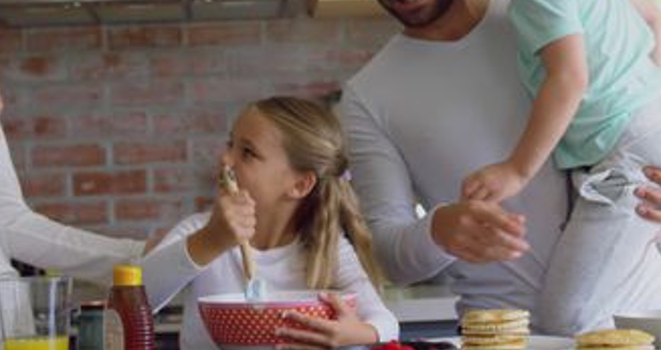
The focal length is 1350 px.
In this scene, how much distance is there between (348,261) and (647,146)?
0.49 meters

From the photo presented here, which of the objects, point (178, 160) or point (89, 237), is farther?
point (178, 160)

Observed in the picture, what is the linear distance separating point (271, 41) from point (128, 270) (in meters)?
2.60

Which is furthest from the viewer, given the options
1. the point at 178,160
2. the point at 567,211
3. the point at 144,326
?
the point at 178,160

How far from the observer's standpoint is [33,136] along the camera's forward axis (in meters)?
3.91

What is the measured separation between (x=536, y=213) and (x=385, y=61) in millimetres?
335

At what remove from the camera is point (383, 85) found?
208cm

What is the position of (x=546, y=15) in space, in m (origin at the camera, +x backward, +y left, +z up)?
(-1.99, -0.32, 0.24)

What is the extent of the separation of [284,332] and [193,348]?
0.47 meters

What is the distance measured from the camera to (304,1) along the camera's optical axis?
3843mm

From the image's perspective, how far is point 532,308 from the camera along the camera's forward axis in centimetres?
197

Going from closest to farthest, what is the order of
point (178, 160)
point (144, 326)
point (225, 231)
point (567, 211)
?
point (144, 326)
point (225, 231)
point (567, 211)
point (178, 160)

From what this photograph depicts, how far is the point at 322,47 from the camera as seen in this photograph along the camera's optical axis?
156 inches

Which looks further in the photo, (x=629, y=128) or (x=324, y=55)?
(x=324, y=55)

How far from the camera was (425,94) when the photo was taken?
2.03 m

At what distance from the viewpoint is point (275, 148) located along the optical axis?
2.18 meters

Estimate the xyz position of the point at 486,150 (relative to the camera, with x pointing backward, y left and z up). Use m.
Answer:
(-2.01, -0.23, 0.04)

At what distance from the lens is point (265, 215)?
2.15 meters

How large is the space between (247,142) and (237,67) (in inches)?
70.0

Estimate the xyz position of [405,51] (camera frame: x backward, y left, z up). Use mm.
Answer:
(-2086, -116, 191)

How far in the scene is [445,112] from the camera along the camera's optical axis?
6.61 feet

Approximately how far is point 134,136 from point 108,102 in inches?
5.1

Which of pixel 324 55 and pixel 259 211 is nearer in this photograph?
pixel 259 211
